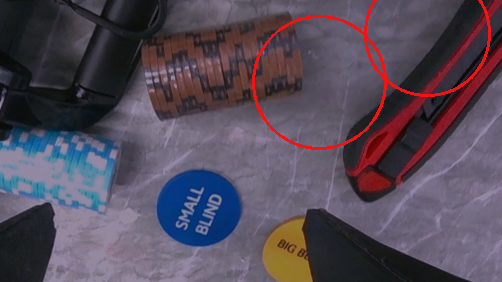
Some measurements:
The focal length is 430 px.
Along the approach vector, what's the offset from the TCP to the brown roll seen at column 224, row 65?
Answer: 7.0 cm
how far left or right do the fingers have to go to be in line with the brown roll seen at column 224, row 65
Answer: right by 1.9 cm
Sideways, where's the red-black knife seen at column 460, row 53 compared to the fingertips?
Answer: right by 13.3 cm
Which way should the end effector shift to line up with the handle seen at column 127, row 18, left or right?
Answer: left
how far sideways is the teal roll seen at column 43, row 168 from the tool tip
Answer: left by 6.6 cm
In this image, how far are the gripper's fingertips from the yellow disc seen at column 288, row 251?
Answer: 13.4 cm
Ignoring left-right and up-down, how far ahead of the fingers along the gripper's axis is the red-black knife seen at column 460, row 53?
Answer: 9.0 cm
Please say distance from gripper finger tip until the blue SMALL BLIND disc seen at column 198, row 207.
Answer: 10.2 cm
